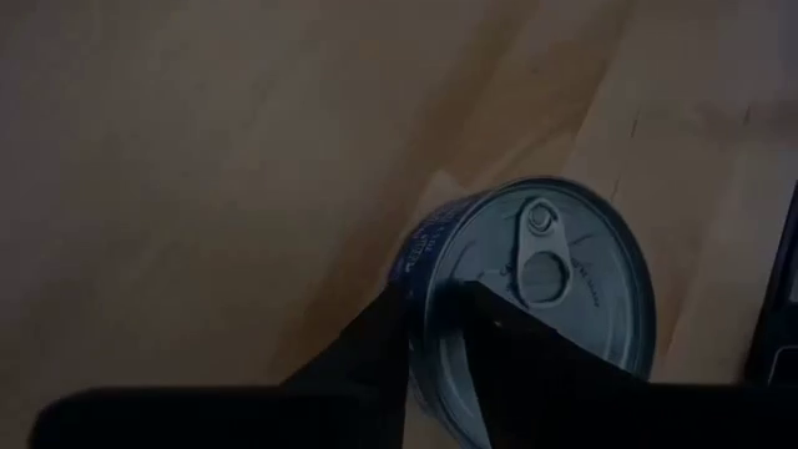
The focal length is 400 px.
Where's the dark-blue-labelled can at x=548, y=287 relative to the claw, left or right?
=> Right.
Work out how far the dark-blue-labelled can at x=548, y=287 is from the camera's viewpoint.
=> 11.2 cm.
